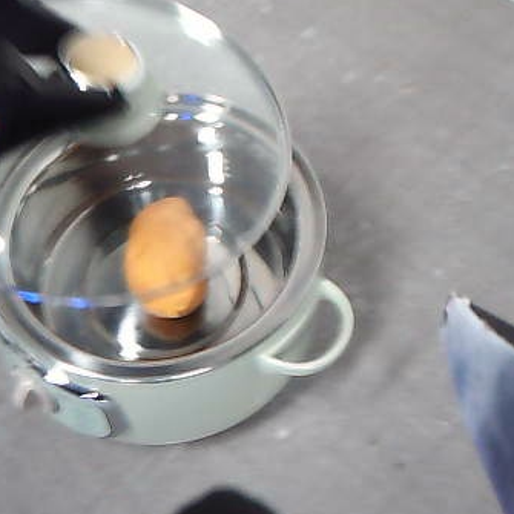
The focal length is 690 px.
How far should you strafe to line up with the potato? Use a full sentence.
Answer:
The horizontal offset in the image from the tool tip to the potato is 3.3 centimeters to the left.
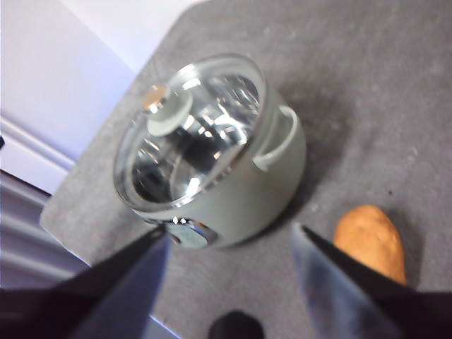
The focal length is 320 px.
How far should you strafe to line up with the potato? Use a full sentence.
Answer:
The horizontal offset in the image from the tool tip to the potato is 12.8 centimeters to the right.
